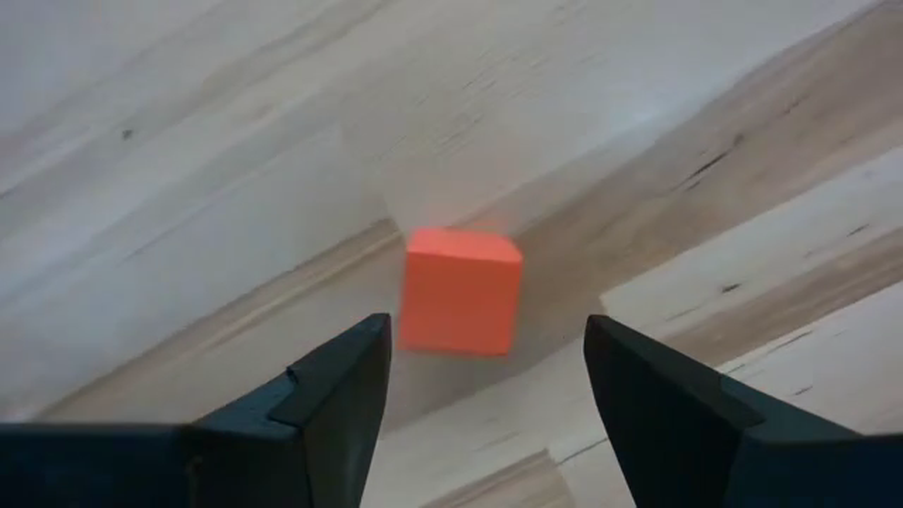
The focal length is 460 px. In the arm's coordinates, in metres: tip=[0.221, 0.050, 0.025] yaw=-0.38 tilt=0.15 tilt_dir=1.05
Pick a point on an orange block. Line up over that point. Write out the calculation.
Orange block: pixel (459, 294)
Spot straight below the gripper: (493, 324)
Offset right in the picture: about -0.009 m
Offset up in the picture: about 0.008 m
Picture right, in the arm's axes = (cos(yaw), sin(yaw)) = (cos(-0.38), sin(-0.38)) = (0.929, -0.371)
Picture up, in the arm's axes = (-sin(yaw), cos(yaw)) = (0.371, 0.929)
Move = offset right * picture right + offset up * picture up = -0.009 * (0.929, -0.371) + 0.008 * (0.371, 0.929) = (-0.005, 0.011) m
Goal = tip + move = (0.221, 0.050) + (-0.005, 0.011) = (0.216, 0.061) m
Distance to move = sqrt((-0.005)^2 + 0.011^2) = 0.012 m
Lined up already (within 0.02 m)? 0.012 < 0.02, so yes
